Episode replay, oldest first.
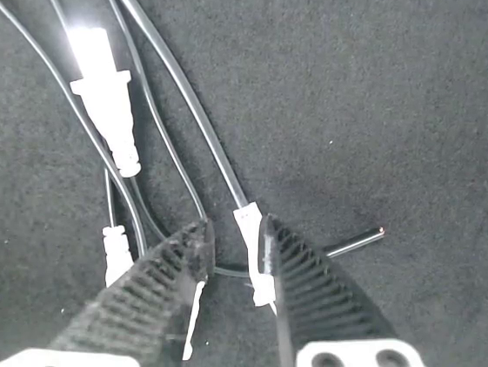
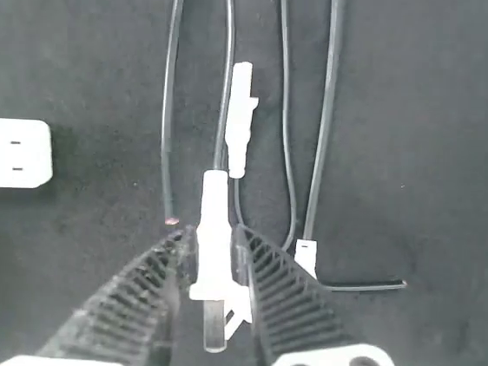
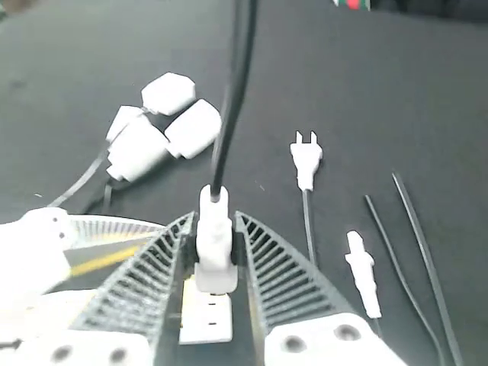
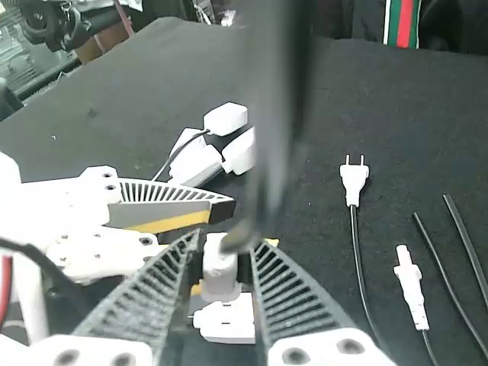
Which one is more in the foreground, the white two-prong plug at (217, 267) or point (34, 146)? white two-prong plug at (217, 267)
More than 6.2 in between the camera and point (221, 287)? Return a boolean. False
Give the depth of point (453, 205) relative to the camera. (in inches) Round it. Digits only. 11
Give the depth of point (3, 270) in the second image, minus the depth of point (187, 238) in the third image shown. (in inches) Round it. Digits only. 3
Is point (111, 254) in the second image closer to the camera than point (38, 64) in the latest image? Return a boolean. True
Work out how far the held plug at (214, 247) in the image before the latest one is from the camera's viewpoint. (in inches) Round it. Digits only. 5
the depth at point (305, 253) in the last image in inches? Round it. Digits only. 11
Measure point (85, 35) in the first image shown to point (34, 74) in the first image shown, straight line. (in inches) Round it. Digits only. 1
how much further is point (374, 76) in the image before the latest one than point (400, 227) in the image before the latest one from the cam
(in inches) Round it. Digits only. 4
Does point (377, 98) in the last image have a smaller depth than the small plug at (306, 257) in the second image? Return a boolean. False
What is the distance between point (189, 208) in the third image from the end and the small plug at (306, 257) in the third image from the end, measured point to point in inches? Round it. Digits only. 3
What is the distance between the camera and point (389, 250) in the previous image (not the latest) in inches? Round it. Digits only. 9
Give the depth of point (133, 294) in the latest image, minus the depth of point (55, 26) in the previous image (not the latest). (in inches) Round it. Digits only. -17
